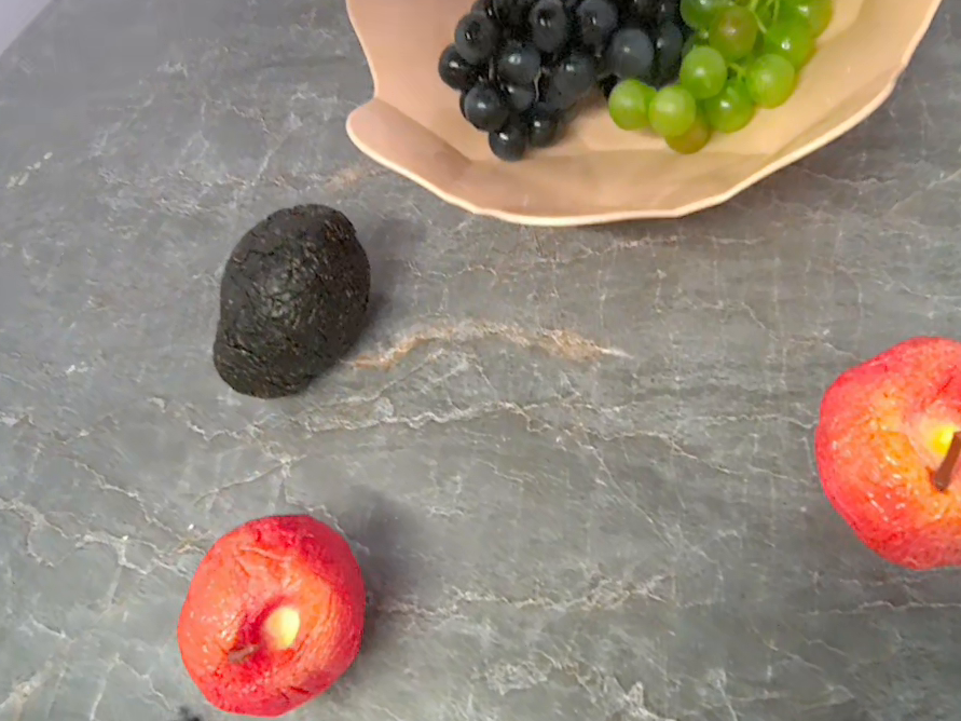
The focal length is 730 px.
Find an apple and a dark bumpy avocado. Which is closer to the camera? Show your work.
Apple: pixel (929, 435), depth: about 18.8 cm
Dark bumpy avocado: pixel (297, 277), depth: about 28.9 cm
Compare the depths: 18.8 < 28.9
Answer: apple
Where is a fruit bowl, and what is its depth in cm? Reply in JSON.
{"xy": [613, 174], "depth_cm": 31.0}
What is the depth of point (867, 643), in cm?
21.3
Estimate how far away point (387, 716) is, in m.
0.246
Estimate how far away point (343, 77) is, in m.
0.428
